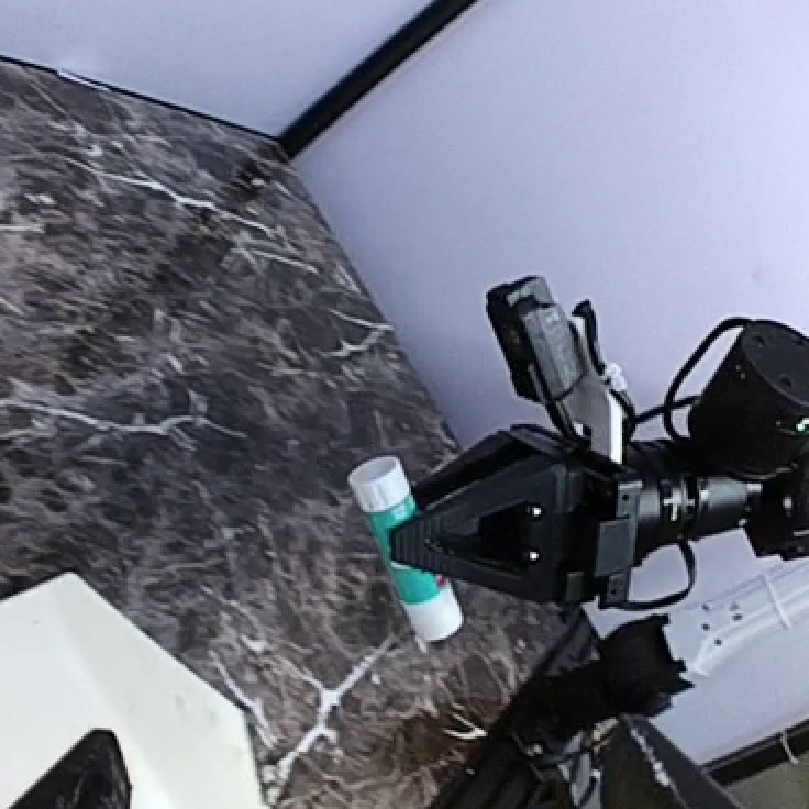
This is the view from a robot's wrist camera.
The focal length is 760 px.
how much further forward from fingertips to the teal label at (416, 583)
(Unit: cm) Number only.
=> 20.3
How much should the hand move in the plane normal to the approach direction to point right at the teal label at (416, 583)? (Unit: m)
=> right: 0.027 and down: 0.139
